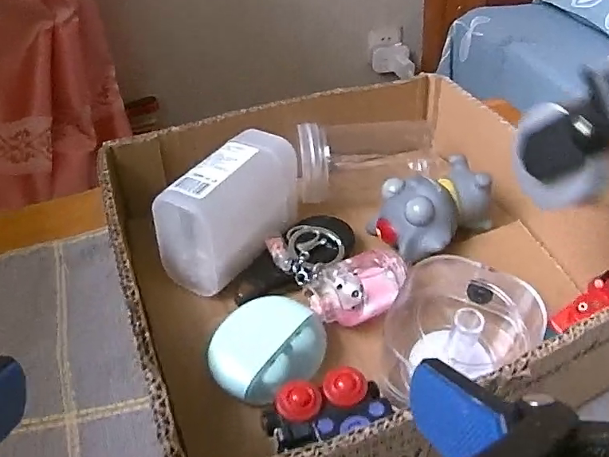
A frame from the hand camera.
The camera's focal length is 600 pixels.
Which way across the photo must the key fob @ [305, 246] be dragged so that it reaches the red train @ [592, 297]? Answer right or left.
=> right
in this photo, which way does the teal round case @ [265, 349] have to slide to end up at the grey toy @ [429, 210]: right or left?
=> right
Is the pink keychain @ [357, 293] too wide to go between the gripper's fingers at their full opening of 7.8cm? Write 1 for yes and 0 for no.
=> 0
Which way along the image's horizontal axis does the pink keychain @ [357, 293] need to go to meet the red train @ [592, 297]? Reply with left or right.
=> right
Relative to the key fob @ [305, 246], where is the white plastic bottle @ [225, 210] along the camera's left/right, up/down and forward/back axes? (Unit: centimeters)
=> 4.5cm left, 2.0cm up and 2.5cm back
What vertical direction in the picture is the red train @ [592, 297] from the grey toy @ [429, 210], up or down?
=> down
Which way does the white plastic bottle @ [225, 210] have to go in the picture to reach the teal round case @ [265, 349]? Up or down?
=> down
